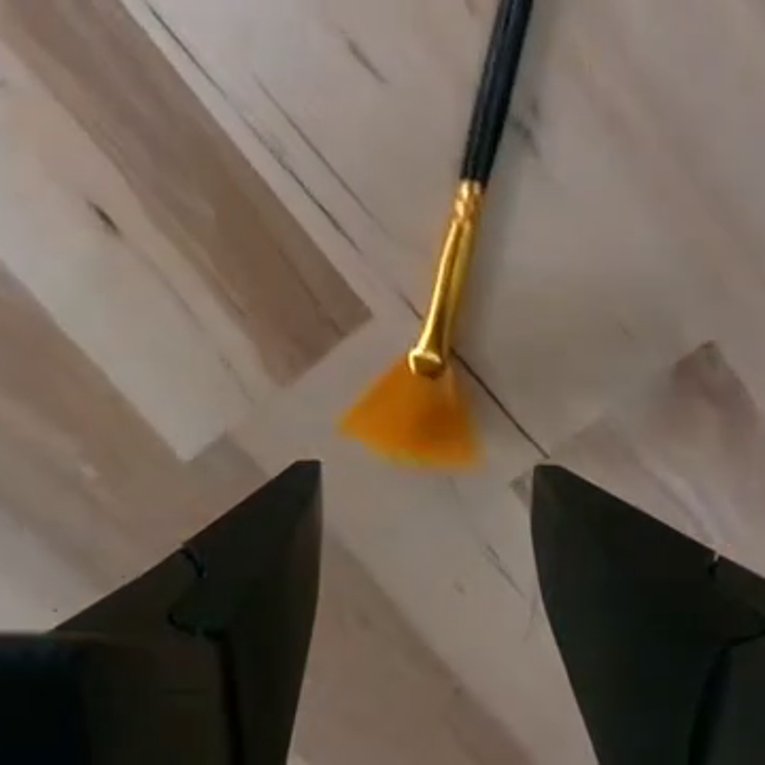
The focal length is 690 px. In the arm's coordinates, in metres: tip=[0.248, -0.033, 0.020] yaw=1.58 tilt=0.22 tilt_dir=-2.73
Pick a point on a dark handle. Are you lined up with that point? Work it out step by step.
Dark handle: pixel (506, 62)
Where the gripper would land: (431, 480)
Error right in the picture ≈ 0.012 m
Error up in the picture ≈ 0.069 m
Picture right, in the arm's axes = (cos(yaw), sin(yaw)) = (cos(1.58), sin(1.58)) = (-0.009, 1.000)
Picture up, in the arm's axes = (-sin(yaw), cos(yaw)) = (-1.000, -0.009)
Move = error right * picture right + error up * picture up = 0.012 * (-0.009, 1.000) + 0.069 * (-1.000, -0.009) = (-0.069, 0.011) m
Target = tip + move = (0.248, -0.033) + (-0.069, 0.011) = (0.179, -0.022) m
Length of the move = sqrt((-0.069)^2 + 0.011^2) = 0.070 m
Lined up (within 0.02 m)? 0.070 >= 0.02, so no
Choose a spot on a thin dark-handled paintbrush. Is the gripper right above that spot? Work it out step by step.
Thin dark-handled paintbrush: pixel (413, 421)
Where the gripper would land: (431, 480)
Error right in the picture ≈ -0.003 m
Error up in the picture ≈ 0.011 m
Picture right, in the arm's axes = (cos(yaw), sin(yaw)) = (cos(1.58), sin(1.58)) = (-0.009, 1.000)
Picture up, in the arm's axes = (-sin(yaw), cos(yaw)) = (-1.000, -0.009)
Move = error right * picture right + error up * picture up = -0.003 * (-0.009, 1.000) + 0.011 * (-1.000, -0.009) = (-0.011, -0.003) m
Target = tip + move = (0.248, -0.033) + (-0.011, -0.003) = (0.237, -0.036) m
Length of the move = sqrt((-0.011)^2 + (-0.003)^2) = 0.011 m
Lined up (within 0.02 m)? 0.011 < 0.02, so yes
